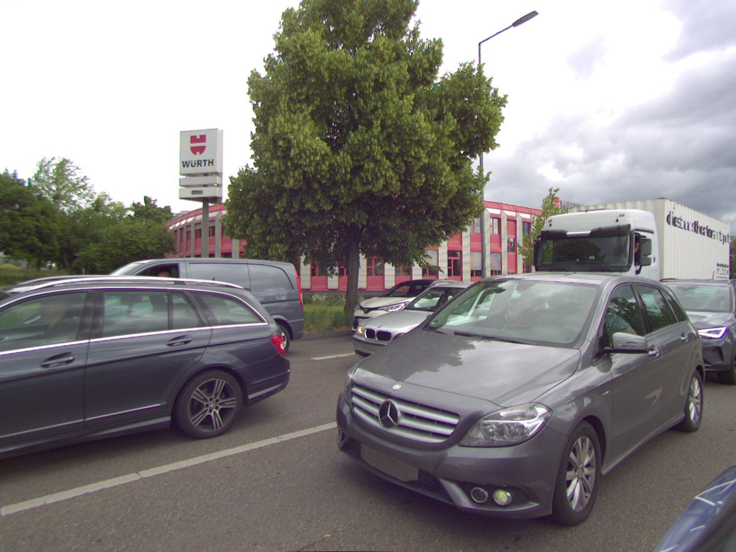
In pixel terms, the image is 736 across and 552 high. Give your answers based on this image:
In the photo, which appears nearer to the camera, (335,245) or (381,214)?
(381,214)

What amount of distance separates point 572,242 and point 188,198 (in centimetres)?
1761

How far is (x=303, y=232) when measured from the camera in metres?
14.9

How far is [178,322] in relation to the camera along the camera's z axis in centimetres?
412

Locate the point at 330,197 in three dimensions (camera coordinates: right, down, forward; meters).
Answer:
(-1.03, -2.09, 12.48)

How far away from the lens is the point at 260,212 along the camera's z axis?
1404cm

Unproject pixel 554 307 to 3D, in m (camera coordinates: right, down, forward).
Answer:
(2.23, 0.37, 5.65)

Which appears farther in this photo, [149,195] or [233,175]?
[149,195]

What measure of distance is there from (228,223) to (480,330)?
12.2m

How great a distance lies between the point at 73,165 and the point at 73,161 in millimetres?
850

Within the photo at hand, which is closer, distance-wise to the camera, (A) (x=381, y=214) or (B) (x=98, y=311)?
(B) (x=98, y=311)

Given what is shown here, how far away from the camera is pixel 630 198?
13180mm

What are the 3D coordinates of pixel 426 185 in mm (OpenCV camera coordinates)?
(1673, -2494, 13201)

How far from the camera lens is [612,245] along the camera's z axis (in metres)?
13.4

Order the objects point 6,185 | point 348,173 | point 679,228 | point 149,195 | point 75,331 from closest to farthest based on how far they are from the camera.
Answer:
point 75,331
point 348,173
point 679,228
point 6,185
point 149,195

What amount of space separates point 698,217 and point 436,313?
14.0 m

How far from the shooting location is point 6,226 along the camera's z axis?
127 ft

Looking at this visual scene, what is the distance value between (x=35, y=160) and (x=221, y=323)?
5363cm

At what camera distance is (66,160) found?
47.3m

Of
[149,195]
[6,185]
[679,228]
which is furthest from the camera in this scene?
[149,195]

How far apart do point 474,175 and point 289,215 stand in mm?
7673

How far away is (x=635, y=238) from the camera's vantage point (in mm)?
11228

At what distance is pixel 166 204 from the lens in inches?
2448
